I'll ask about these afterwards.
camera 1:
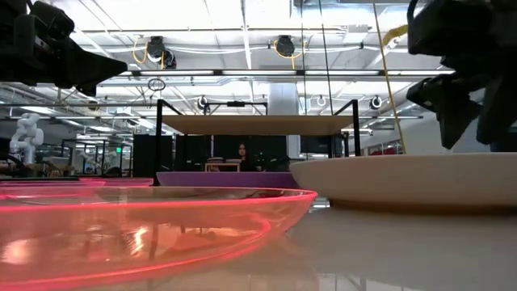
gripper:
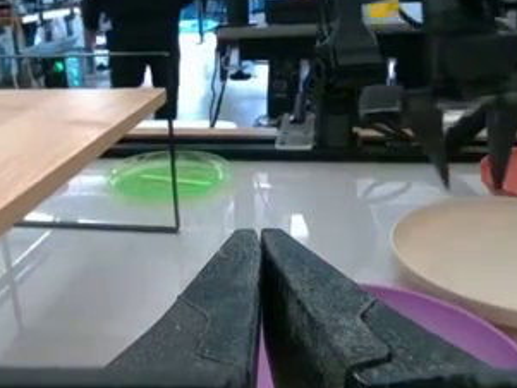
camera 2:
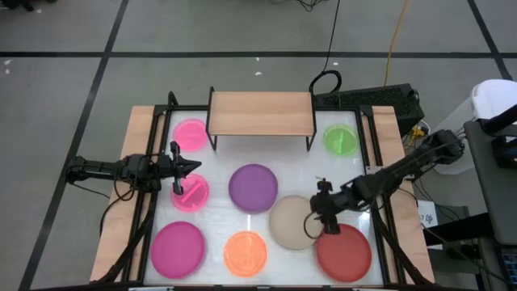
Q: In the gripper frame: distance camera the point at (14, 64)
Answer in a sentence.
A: Relative to the camera, the point at (14, 64) sits at a depth of 415.8 centimeters.
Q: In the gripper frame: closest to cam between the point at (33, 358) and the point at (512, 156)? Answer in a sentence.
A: Comparing how far the point at (33, 358) and the point at (512, 156) are from the camera, the nearer is the point at (33, 358).
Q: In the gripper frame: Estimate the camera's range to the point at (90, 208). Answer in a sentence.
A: The camera is separated from the point at (90, 208) by 62.1 centimeters.
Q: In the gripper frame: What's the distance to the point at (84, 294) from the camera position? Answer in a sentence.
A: Along the camera's viewing axis, the point at (84, 294) is 45.8 centimeters out.
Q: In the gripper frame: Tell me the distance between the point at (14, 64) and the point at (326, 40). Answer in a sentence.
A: Measured in 3D, the distance from the point at (14, 64) to the point at (326, 40) is 406.8 centimeters.
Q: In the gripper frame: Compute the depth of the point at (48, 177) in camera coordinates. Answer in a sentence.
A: The point at (48, 177) appears at a camera distance of 29.5 centimeters.
